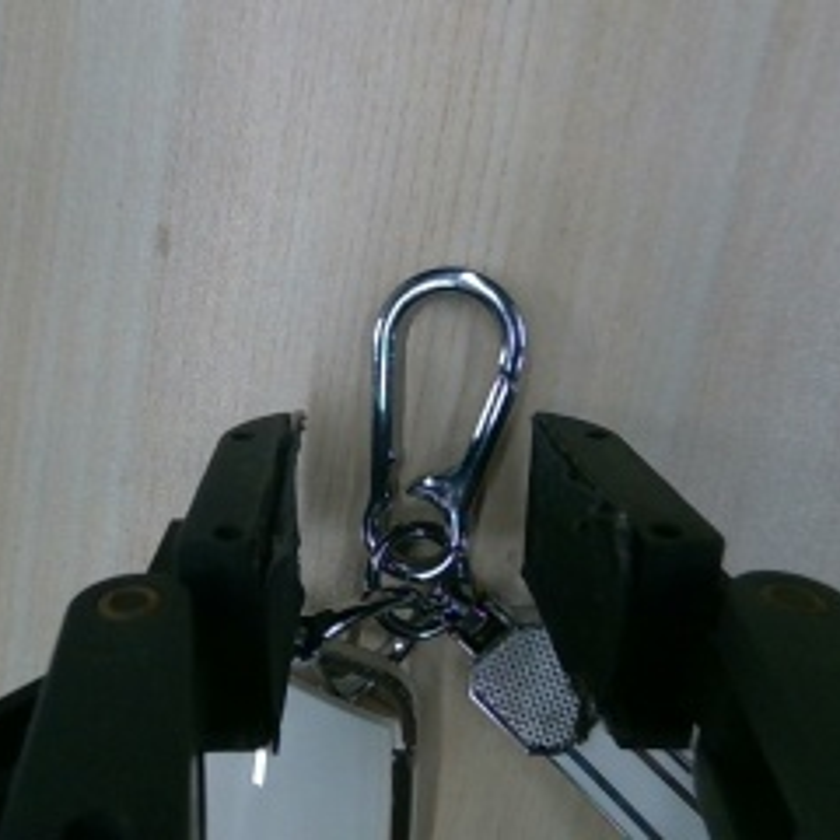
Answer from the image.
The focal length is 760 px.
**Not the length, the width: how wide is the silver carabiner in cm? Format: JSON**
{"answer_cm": 2}

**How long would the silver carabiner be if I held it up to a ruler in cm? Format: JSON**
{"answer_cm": 4}

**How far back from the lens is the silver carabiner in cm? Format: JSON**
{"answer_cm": 10}

